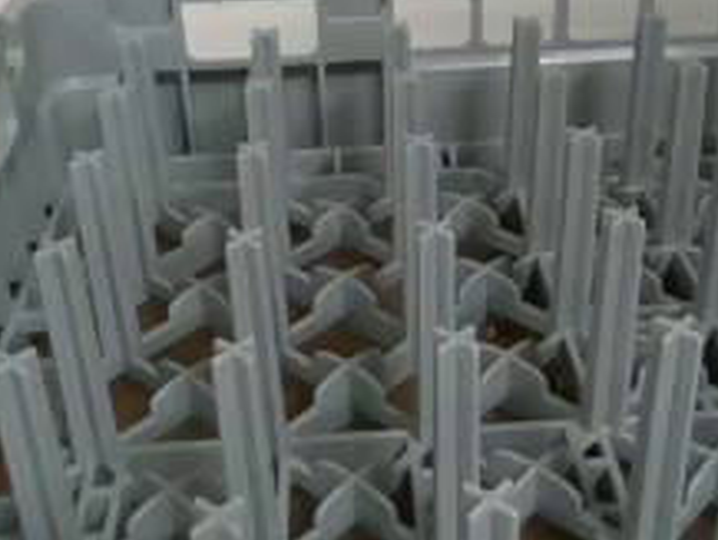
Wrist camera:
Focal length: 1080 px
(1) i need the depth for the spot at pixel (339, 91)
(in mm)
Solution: 501 mm
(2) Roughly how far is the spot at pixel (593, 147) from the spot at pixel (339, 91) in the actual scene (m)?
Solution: 0.184 m
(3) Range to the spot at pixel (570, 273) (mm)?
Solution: 377 mm
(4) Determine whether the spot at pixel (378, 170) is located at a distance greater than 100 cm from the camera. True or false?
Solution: false
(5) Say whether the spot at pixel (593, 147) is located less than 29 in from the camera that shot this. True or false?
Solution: true
